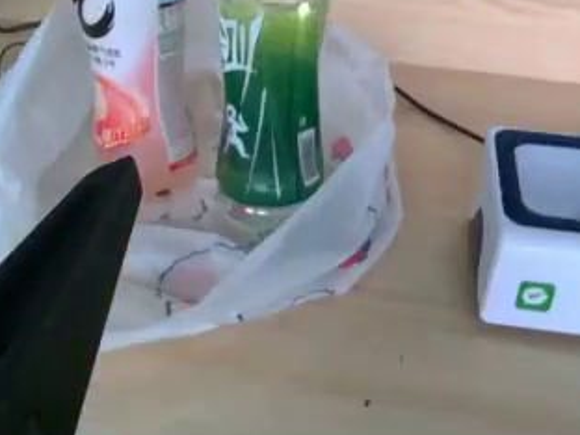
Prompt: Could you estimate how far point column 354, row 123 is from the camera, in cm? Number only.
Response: 44.5

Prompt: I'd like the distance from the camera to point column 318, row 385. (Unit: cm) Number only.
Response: 30.6

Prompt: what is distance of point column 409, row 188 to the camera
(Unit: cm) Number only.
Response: 44.4

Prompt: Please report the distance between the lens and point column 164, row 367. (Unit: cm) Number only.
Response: 31.2

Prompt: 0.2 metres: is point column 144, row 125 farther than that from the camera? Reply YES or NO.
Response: YES

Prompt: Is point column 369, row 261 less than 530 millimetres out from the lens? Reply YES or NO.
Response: YES

